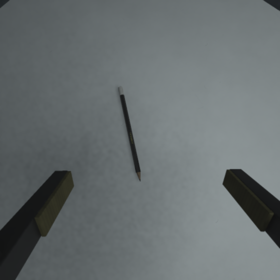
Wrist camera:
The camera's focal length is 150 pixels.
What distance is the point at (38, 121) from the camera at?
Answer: Estimated at 9.2 in.
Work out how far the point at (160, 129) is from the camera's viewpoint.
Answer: The camera is 8.5 in from the point at (160, 129).
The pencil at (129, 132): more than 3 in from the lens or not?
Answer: yes
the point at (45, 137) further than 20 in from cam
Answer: no
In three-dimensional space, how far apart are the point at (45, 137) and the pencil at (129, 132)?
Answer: 5.3 in or so.
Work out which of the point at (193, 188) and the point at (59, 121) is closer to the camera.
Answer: It looks like the point at (193, 188) is nearer.
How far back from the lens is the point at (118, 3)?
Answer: 10.2 in.
